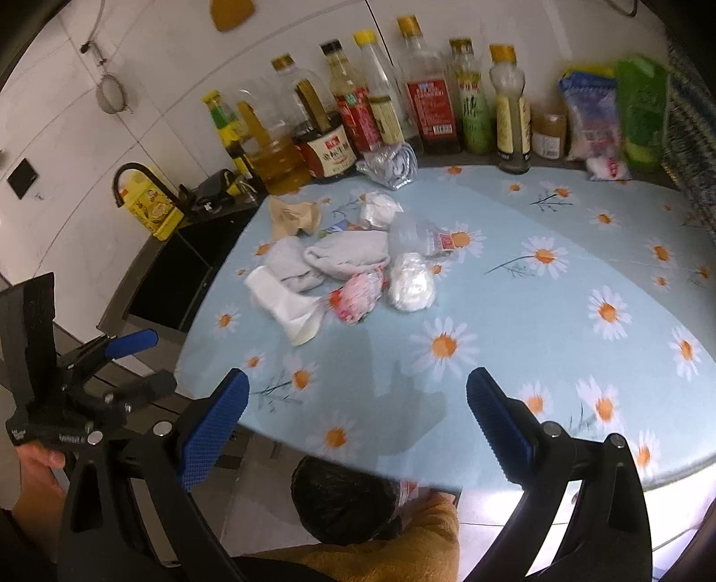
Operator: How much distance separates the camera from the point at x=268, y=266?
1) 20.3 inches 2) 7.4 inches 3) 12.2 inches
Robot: 3
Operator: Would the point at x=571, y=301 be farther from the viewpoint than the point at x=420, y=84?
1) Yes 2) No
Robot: 2
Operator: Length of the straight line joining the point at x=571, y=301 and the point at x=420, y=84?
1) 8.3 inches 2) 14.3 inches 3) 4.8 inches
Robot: 2
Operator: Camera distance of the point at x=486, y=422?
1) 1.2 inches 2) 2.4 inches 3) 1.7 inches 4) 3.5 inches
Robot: 4
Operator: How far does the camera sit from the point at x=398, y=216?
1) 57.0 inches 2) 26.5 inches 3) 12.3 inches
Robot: 3
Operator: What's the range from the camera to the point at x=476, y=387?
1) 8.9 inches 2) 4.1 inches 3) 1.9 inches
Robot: 2
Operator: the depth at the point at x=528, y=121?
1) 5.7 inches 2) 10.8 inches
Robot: 2
